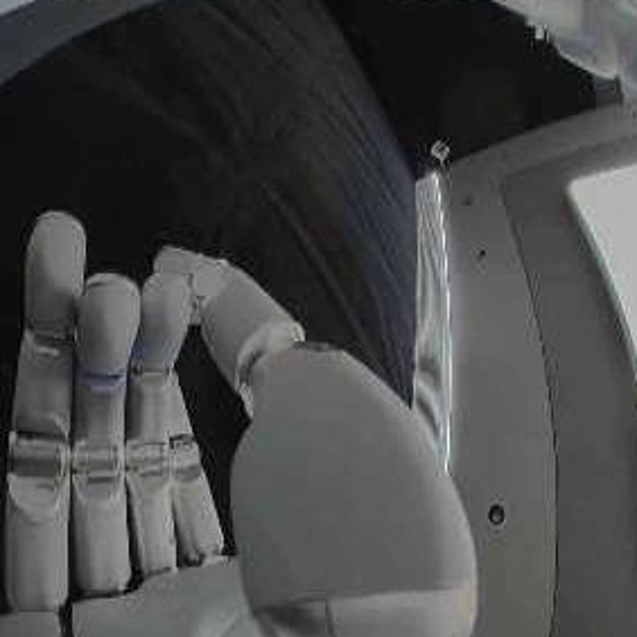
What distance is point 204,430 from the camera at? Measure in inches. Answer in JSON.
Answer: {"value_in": 23.4}
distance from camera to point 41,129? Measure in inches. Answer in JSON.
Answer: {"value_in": 15.4}
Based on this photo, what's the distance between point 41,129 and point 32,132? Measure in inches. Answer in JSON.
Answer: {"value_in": 1.0}
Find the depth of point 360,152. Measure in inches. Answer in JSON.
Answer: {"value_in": 67.3}
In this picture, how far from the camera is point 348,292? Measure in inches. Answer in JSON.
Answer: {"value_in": 51.2}
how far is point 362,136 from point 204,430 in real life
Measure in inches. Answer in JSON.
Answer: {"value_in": 67.2}
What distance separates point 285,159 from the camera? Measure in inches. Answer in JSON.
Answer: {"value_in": 42.5}
